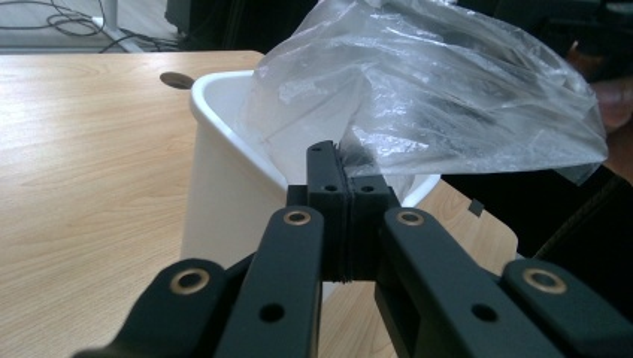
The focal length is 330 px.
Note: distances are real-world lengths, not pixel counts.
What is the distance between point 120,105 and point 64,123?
0.219 ft

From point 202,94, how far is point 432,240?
13.4 cm

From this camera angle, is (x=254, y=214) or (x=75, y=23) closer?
(x=254, y=214)

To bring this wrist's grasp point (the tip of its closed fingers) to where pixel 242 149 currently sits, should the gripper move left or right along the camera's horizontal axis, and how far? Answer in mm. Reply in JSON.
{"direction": "left", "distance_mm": 35}

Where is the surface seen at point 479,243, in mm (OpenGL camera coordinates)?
(225, -89, -444)

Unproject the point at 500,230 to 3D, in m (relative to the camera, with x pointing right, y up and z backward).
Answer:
(0.283, -0.079, -0.494)

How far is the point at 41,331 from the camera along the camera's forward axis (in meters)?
0.192

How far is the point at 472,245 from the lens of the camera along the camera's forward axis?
43.5cm

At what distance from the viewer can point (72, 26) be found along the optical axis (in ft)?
5.498

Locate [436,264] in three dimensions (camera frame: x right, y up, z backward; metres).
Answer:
(0.023, -0.016, -0.061)

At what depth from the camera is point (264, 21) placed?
1513 millimetres

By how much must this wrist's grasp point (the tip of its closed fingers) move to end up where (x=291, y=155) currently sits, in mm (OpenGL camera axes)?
(-15, 5, -24)

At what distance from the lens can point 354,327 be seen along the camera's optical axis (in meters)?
0.274

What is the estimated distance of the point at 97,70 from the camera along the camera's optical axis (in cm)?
41.4

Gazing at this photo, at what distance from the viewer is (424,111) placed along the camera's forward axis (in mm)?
113

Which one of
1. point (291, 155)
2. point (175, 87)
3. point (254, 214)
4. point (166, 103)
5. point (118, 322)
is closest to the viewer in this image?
point (291, 155)

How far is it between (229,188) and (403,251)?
0.381ft

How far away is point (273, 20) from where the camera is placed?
1.518m

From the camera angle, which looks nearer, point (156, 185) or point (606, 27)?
point (606, 27)

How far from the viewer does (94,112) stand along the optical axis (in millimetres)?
353

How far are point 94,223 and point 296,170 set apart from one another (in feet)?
0.700

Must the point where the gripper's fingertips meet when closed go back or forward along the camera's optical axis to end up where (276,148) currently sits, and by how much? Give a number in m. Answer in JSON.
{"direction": "forward", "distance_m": 0.029}

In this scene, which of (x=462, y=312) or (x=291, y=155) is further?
(x=291, y=155)

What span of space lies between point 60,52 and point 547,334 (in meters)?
1.957

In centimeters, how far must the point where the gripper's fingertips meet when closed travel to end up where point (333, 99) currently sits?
2.9

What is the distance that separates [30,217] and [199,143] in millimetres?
175

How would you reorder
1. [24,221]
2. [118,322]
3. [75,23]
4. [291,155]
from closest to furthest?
[291,155], [118,322], [24,221], [75,23]
